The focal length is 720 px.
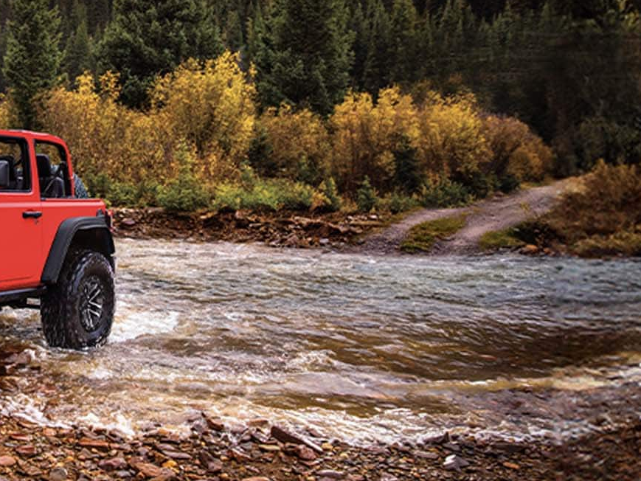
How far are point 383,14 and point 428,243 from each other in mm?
57796

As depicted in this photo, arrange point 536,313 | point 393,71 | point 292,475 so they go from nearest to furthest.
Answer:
point 292,475 → point 536,313 → point 393,71

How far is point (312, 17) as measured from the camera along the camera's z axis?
42.0 m

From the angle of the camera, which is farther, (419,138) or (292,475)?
(419,138)

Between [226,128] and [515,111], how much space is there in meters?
10.9

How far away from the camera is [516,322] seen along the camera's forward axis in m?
11.6

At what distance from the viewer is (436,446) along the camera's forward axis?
542 centimetres

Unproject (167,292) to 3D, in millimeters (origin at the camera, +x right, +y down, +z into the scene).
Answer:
(-2650, 900, 12112)

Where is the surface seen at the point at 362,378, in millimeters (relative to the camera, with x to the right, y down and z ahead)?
(394, 1398, 7440)

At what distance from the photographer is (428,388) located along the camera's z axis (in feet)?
24.1

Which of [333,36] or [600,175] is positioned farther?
[333,36]

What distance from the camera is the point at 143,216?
2255cm

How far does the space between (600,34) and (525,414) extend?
14.6 meters

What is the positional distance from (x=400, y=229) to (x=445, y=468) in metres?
17.6

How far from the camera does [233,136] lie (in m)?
29.1

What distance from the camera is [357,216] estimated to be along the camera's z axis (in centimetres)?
2374

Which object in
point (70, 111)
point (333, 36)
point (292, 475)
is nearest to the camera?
point (292, 475)

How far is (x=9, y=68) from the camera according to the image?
4014 centimetres

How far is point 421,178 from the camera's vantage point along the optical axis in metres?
28.2

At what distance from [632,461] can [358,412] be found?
77.0 inches

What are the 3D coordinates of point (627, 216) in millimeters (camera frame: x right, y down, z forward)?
(7791, -625, 20398)

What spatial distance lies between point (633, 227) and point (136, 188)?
15124 mm

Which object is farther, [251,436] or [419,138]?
[419,138]
